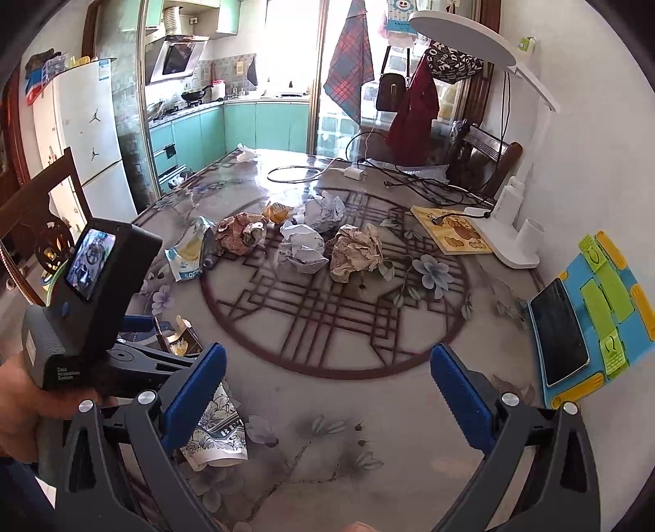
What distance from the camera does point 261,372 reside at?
24.0 centimetres

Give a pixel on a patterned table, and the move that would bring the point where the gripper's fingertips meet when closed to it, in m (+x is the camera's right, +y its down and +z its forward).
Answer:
(328, 319), offset (-0.001, 0.015, 0.166)

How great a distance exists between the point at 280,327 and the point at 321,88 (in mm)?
1146

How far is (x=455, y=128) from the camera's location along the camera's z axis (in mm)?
853

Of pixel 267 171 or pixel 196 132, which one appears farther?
pixel 196 132

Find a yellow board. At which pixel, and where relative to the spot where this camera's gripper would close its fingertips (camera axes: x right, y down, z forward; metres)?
[455,231], offset (0.255, -0.126, 0.329)

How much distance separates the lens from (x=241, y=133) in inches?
96.28

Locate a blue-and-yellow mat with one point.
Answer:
(586, 319)

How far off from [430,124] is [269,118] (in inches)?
81.25

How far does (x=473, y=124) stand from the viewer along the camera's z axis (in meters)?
0.785

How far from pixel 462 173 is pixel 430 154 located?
0.266 metres

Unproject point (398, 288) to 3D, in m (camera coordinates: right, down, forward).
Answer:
(0.098, 0.018, 0.342)

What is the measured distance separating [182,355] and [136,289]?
0.136 meters

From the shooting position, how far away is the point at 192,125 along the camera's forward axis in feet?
6.188

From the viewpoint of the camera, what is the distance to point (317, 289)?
1.078ft

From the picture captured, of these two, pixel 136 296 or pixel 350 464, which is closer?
pixel 350 464

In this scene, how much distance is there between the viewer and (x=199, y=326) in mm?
269

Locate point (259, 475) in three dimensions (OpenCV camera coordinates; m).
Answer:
(-0.061, 0.175, 0.163)

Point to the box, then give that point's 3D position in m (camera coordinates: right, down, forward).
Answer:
[180,338], at (-0.162, 0.068, 0.237)

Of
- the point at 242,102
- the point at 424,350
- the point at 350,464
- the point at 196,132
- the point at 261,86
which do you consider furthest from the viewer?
the point at 261,86

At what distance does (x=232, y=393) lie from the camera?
0.715ft

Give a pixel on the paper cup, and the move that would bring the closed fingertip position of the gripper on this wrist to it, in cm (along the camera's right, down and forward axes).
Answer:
(215, 438), offset (-9.3, 9.6, 3.0)
